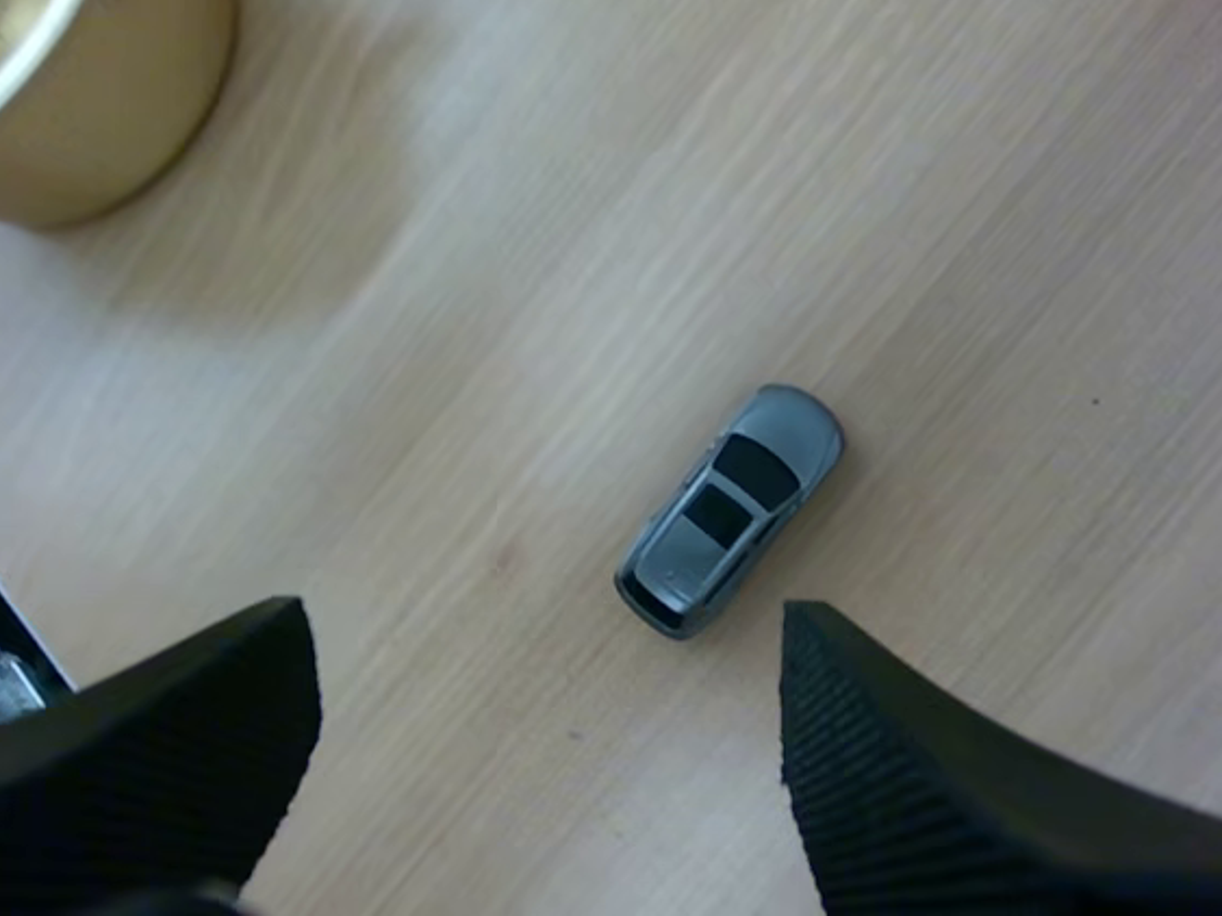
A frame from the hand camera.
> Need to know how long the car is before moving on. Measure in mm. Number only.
67
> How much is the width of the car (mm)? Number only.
25
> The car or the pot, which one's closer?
car
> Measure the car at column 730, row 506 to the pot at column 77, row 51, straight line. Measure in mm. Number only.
213
